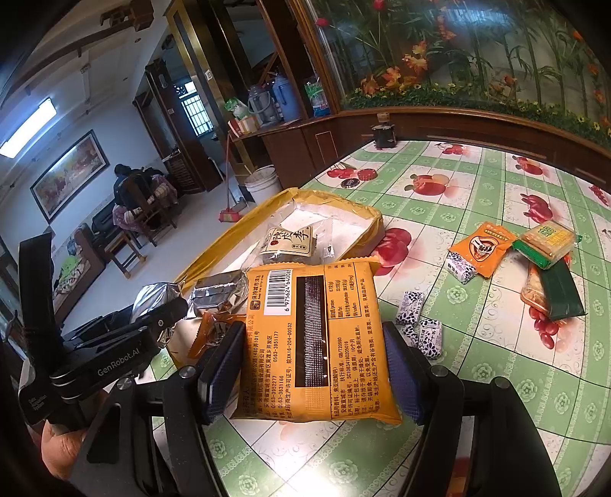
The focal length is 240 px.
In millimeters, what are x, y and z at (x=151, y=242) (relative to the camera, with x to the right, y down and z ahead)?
(-2291, -293, 2800)

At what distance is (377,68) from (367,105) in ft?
0.833

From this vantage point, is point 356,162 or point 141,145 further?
point 141,145

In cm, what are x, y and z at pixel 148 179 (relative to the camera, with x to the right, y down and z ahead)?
(-222.6, -114.4, 249.7)

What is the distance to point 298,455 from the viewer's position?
0.476 ft

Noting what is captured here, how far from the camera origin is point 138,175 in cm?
221.5

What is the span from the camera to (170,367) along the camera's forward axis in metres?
0.247

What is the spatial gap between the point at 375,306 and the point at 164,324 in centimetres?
15.9

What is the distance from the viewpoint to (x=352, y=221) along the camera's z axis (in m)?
0.329

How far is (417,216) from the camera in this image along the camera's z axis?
0.311 m

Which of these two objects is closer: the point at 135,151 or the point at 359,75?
the point at 359,75

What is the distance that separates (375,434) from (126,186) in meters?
3.249

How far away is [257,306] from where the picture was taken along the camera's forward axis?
4.64 inches

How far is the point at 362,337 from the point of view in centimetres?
10.1

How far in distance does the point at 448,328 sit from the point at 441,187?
0.267 metres

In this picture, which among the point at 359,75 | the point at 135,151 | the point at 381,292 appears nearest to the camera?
the point at 381,292

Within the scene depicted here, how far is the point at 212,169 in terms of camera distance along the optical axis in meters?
3.455

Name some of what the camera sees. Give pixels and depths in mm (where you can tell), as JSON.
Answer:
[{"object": "orange packet", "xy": [313, 340], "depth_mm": 103}, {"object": "tray", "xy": [367, 218]}]
